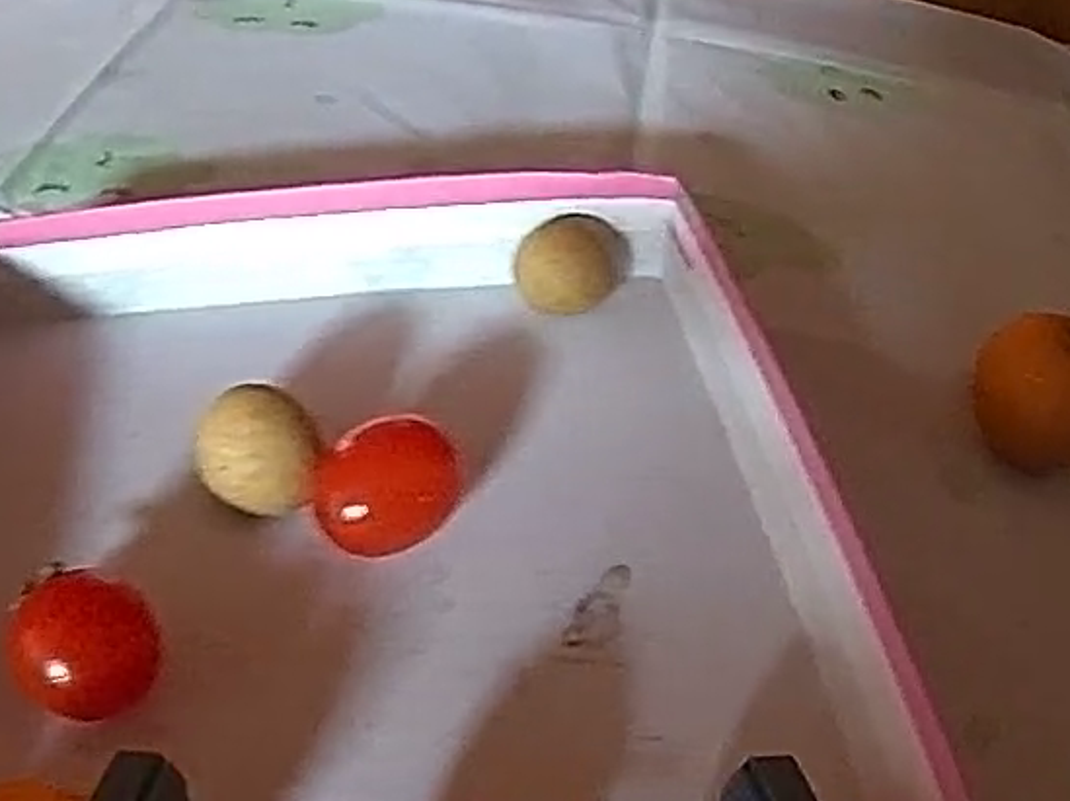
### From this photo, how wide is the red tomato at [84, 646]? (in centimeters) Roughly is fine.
3 cm

